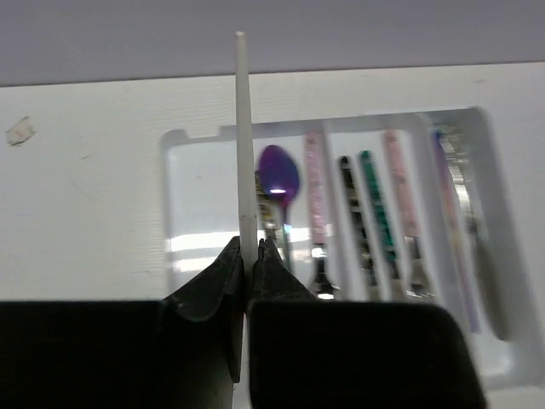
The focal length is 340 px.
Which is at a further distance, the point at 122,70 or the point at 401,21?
the point at 122,70

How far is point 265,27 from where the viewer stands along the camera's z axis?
0.299 m

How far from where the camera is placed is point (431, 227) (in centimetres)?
34.3

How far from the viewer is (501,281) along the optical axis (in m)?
0.334

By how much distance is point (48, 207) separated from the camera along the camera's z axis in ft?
1.045

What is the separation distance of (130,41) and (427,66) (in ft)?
1.067

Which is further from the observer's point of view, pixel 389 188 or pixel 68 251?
pixel 389 188

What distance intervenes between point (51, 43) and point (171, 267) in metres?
0.224

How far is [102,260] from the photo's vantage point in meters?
0.314

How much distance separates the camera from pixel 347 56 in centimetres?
35.8

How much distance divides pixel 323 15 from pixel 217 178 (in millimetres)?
177

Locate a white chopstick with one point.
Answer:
(244, 145)

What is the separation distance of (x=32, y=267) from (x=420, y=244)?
14.71 inches

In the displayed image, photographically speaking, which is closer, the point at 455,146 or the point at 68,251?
the point at 68,251

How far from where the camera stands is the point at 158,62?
1.083 ft

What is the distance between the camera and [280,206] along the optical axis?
0.325 meters

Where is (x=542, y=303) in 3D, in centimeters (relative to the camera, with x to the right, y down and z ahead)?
(28.9, 10.0, 34.5)

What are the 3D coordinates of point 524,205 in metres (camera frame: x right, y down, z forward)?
(0.285, -0.002, 0.364)
